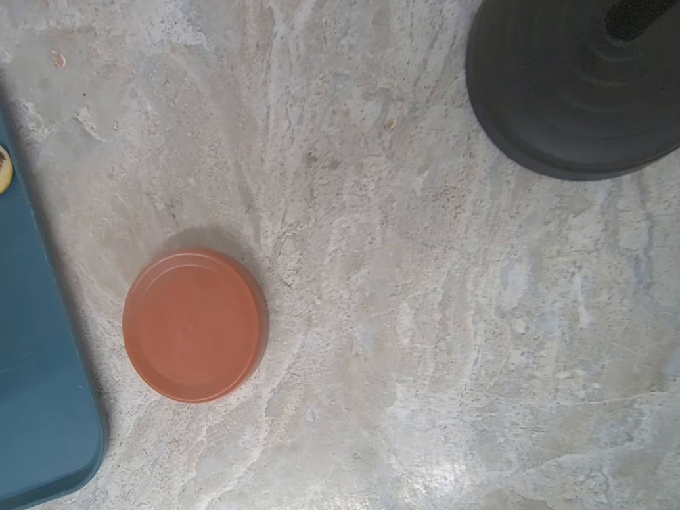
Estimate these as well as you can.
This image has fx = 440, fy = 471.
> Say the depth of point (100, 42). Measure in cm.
~26.1 cm
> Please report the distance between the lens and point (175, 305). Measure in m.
~0.237 m
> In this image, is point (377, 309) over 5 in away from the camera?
Yes
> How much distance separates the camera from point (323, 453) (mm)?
~248 mm
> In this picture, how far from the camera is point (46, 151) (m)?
~0.254 m
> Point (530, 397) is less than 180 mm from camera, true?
No
